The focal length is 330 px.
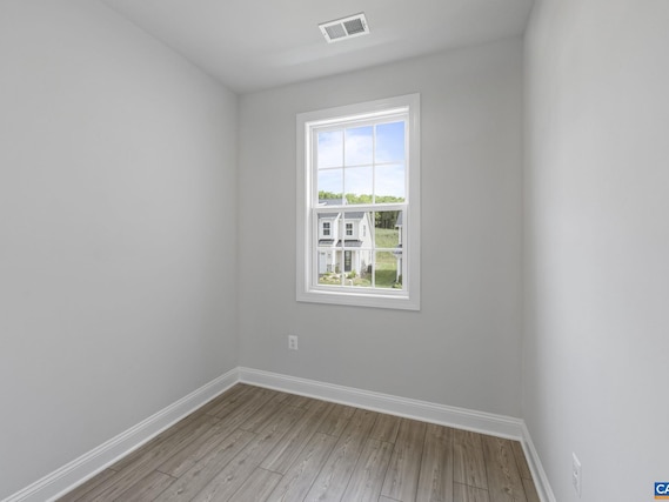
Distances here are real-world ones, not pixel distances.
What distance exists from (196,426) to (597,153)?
2755mm

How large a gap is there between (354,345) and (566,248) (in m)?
1.68

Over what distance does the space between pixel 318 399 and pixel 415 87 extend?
2.62 m

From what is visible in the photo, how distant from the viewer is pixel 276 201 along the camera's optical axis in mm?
2946

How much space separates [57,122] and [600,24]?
238 cm

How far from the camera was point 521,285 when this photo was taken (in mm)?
2294

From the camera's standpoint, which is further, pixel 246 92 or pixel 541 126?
pixel 246 92

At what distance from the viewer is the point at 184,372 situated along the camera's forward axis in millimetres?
2484

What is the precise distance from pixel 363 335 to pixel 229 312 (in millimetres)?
1252

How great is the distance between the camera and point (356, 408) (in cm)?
265

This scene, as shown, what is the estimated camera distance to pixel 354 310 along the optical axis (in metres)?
2.72

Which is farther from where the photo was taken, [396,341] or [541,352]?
[396,341]

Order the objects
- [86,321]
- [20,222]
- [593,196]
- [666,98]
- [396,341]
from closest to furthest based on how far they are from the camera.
[666,98]
[593,196]
[20,222]
[86,321]
[396,341]

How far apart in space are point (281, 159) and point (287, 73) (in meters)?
0.69

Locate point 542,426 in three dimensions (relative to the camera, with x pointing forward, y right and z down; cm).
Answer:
(181, 110, 93)

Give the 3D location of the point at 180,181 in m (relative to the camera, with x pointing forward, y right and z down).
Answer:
(2.44, -1.18, -0.53)

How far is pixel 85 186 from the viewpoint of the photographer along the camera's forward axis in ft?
5.84

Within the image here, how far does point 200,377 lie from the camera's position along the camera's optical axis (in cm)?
265

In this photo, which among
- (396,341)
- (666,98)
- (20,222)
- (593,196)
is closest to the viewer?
(666,98)

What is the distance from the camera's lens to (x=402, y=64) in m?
2.55

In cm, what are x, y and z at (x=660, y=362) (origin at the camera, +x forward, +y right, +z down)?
(83, 78, 27)

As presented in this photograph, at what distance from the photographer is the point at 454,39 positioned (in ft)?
7.56
